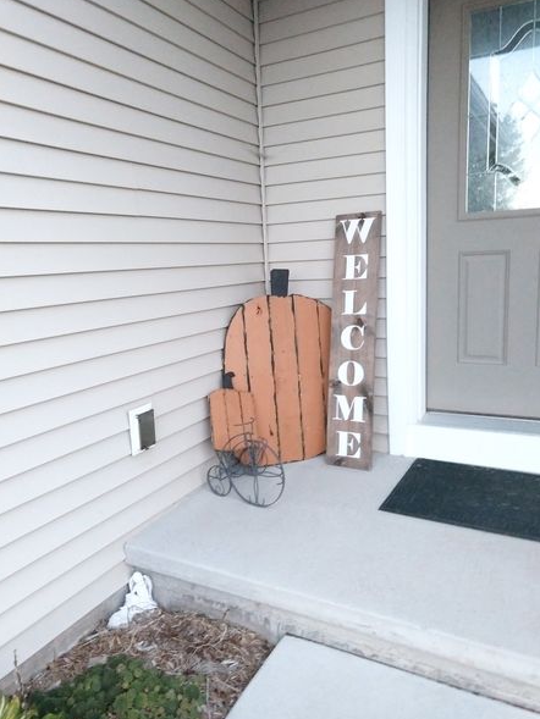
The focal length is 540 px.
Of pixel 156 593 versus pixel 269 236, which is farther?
pixel 269 236

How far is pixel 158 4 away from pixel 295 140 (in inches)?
33.7

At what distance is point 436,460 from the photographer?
2.46 metres

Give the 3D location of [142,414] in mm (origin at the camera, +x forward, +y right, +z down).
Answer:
(1964, -467, 201)

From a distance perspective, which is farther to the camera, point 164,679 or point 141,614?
point 141,614

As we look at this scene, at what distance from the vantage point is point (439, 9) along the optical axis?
2.27 meters

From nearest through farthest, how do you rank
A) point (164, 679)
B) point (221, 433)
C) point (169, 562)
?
point (164, 679), point (169, 562), point (221, 433)

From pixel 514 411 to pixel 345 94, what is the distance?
1.62 metres

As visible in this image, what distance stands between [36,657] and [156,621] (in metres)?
0.37

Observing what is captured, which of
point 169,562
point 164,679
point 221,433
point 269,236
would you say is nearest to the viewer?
point 164,679

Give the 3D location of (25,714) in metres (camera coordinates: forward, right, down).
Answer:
(1.18, -0.54, 0.78)

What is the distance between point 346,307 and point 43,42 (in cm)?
154

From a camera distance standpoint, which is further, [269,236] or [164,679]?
[269,236]

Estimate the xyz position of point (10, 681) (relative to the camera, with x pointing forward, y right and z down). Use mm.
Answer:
(1516, -730, 906)

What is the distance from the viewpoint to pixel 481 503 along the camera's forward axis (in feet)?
6.77

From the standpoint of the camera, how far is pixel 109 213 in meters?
1.80

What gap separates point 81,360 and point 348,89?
1.70 m

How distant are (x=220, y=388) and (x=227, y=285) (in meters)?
0.48

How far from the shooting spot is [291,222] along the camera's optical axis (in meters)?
2.68

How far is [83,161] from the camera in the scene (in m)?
1.69

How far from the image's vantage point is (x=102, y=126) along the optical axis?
175 centimetres

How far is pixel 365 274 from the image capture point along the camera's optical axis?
2.44 meters

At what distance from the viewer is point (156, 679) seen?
1.48m
